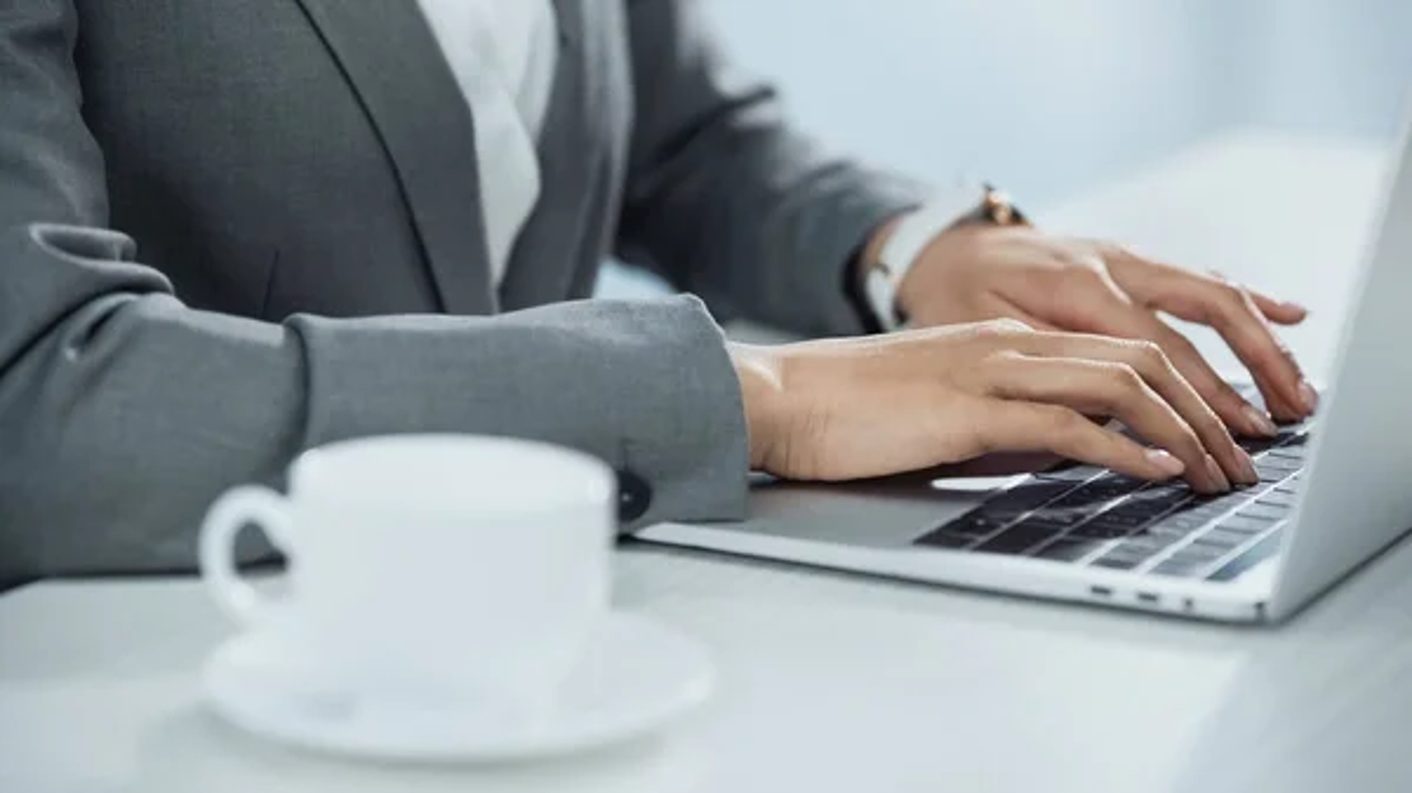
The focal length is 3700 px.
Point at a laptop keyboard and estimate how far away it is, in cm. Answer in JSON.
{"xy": [1140, 518], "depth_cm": 129.7}
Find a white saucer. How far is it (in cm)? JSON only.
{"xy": [431, 732], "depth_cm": 105.9}
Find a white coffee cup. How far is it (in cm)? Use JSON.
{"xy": [427, 563], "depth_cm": 104.6}
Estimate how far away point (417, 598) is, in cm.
105.2
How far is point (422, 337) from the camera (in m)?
1.272
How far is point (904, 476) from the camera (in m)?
1.354
